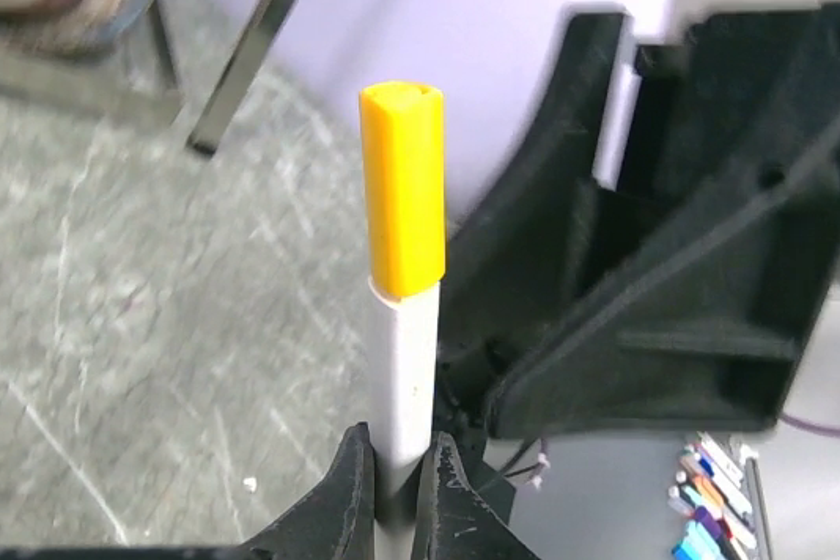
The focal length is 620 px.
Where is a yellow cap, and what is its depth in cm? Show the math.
Position in the image: (400, 112)
Edges: (401, 82), (404, 296)
Apparent size = sqrt((404 - 401)^2 + (296 - 82)^2) = 214 px
True size: about 3.1 cm
Depth = focal length * true size / apparent size = 620 * 3.1 / 214 = 9.0 cm
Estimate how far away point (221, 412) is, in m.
0.396
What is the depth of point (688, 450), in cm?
78.5
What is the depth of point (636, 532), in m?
0.630
